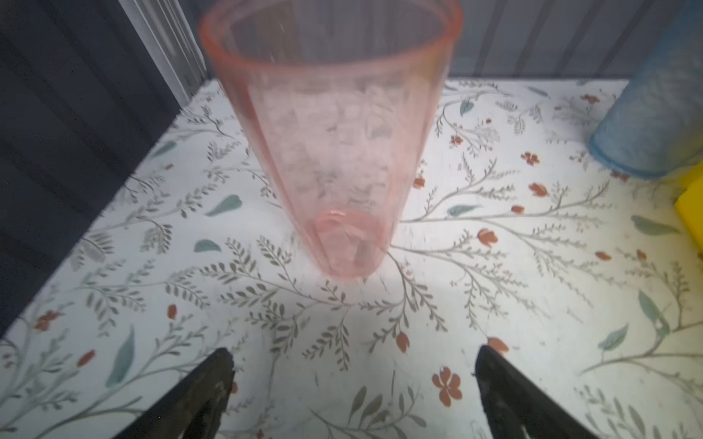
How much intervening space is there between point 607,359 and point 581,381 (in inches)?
0.91

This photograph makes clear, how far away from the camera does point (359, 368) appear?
146mm

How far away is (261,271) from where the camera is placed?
0.183m

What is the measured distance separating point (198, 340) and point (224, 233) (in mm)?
76

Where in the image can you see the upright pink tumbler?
(334, 152)

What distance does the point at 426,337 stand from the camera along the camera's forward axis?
0.504 ft

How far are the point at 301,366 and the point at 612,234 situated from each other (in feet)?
0.805

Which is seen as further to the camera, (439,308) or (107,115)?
(107,115)

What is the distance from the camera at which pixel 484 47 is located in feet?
1.119

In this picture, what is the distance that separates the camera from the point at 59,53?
231 mm

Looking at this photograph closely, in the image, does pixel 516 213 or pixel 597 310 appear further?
pixel 516 213

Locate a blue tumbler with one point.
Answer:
(654, 114)

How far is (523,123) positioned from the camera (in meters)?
0.272

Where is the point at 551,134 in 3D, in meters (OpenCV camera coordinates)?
(0.209, -0.083, 0.259)

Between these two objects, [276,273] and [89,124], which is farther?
[89,124]

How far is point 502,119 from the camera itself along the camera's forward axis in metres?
0.277

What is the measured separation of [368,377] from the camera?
143 mm

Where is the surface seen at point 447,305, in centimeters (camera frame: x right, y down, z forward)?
(6.3, 5.3, 16.4)

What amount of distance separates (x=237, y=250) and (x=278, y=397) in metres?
0.102
